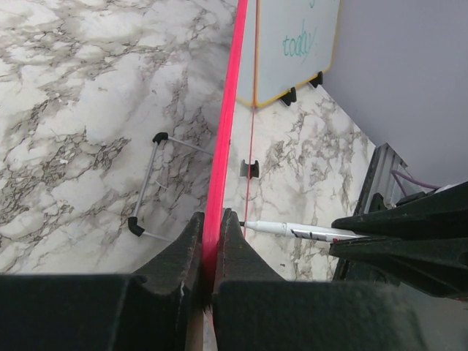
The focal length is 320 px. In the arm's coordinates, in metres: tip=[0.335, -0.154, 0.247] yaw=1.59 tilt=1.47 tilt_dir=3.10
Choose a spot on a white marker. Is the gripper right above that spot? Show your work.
White marker: at (287, 229)
Spot straight below the gripper: (102, 307)
Offset right in the picture: about 0.078 m
Offset up in the picture: about 0.026 m
Picture right, in the arm's axes = (cos(yaw), sin(yaw)) = (cos(1.59), sin(1.59)) = (-0.019, 1.000)
Picture up, in the arm's axes = (-sin(yaw), cos(yaw)) = (-1.000, -0.019)
Move = offset right * picture right + offset up * picture up = 0.078 * (-0.019, 1.000) + 0.026 * (-1.000, -0.019) = (-0.027, 0.078) m
Goal = tip + move = (0.335, -0.154) + (-0.027, 0.078) = (0.308, -0.076) m
Distance to move = sqrt((-0.027)^2 + 0.078^2) = 0.083 m
Lined up (within 0.02 m)? 0.083 >= 0.02, so no
